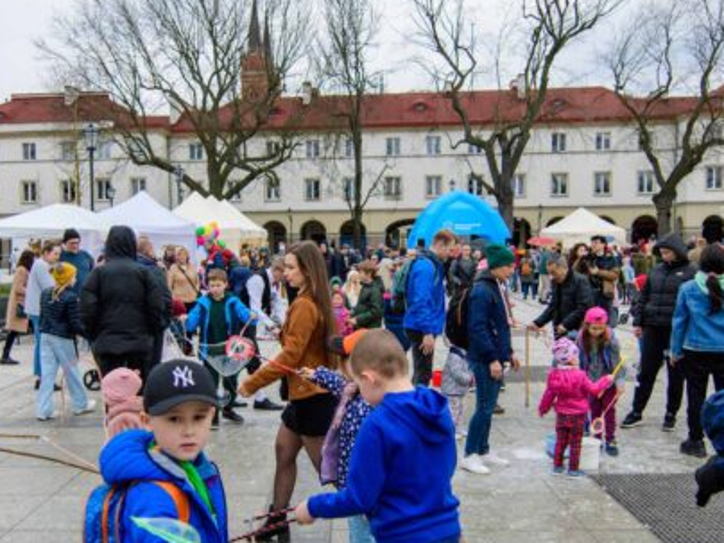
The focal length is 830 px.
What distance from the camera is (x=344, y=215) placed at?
6399 centimetres

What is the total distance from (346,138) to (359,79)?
1180 centimetres

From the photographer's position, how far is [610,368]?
8.02m

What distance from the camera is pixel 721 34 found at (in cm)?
4776

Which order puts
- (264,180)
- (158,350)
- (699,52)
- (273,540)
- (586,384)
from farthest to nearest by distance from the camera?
1. (264,180)
2. (699,52)
3. (158,350)
4. (586,384)
5. (273,540)

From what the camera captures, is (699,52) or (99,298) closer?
(99,298)

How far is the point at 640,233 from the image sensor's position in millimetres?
63780

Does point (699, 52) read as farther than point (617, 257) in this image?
Yes

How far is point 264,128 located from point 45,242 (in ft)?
121

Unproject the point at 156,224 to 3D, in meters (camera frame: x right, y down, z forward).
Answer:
(-4.90, -1.11, 19.70)

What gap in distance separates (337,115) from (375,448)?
4657 cm

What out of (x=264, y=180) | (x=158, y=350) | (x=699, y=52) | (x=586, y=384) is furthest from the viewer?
(x=264, y=180)

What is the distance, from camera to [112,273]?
7.70 m

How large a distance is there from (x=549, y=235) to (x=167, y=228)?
54.1ft

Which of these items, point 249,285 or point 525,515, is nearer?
point 525,515

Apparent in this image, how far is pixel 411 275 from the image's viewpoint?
833 centimetres

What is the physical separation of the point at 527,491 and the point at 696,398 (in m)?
2.41

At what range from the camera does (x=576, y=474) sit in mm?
6943

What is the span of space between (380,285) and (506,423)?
2569mm

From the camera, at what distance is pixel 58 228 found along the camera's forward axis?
17763 mm

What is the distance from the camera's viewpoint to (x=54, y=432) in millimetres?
8468

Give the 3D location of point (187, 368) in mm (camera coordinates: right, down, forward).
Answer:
(-538, 298, 2532)

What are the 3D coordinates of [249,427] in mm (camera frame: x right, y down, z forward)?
(-1196, 1661, 8774)
